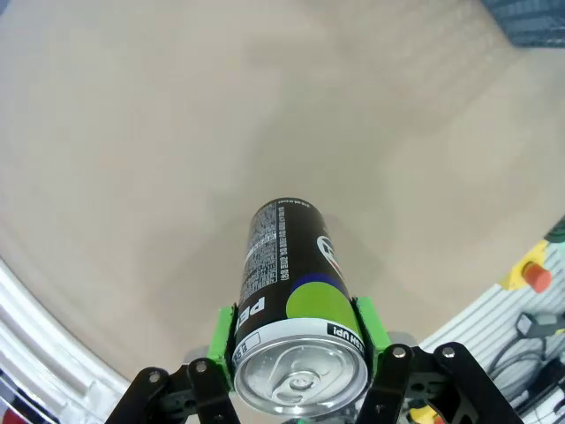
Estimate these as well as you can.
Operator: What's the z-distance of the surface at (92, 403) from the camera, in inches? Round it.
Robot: 13 in
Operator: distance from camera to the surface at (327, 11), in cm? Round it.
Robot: 21 cm
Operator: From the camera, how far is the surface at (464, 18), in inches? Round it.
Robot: 8 in
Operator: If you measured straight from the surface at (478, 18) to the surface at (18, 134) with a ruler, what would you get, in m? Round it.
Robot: 0.46 m
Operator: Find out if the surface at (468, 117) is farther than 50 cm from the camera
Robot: no
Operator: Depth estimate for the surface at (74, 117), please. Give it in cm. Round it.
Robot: 23 cm
